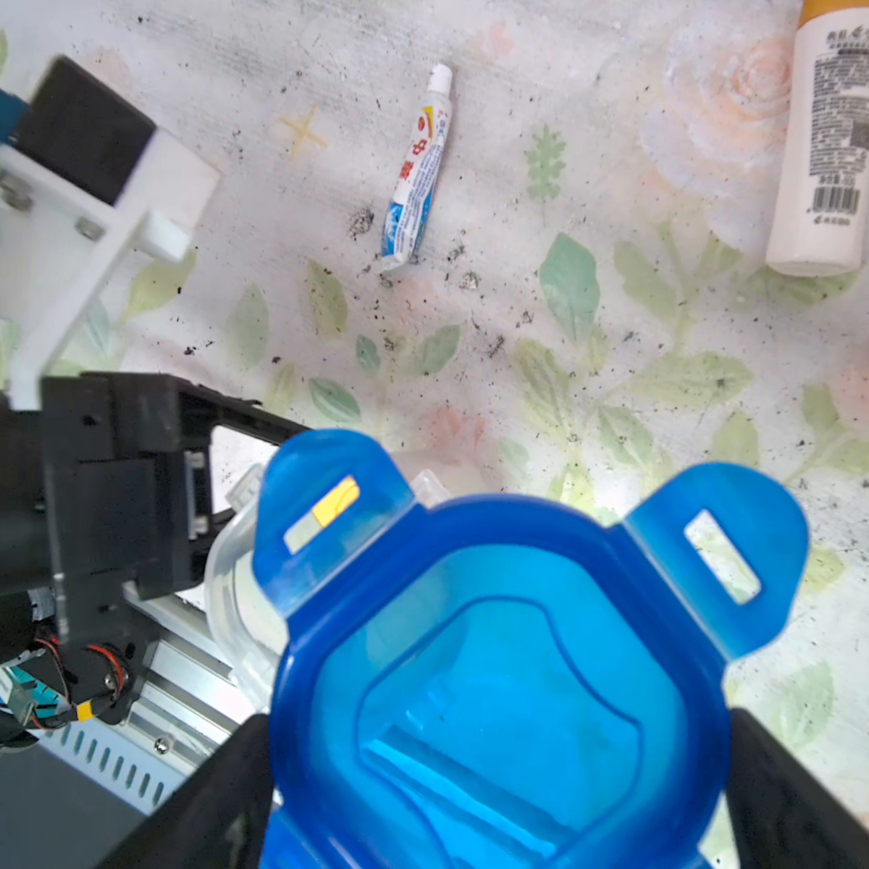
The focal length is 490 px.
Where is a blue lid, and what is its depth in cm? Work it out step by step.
Location: (500, 719)
Edges: (287, 650), (752, 650)
Size in the image = 752 - 287 = 465 px
Actual size ≈ 8.6 cm
Distance = focal length × actual size / size in the image = 490 × 8.6 / 465 = 9.1 cm
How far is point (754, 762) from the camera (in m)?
0.081
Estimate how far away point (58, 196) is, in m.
0.143
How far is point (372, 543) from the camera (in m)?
0.091
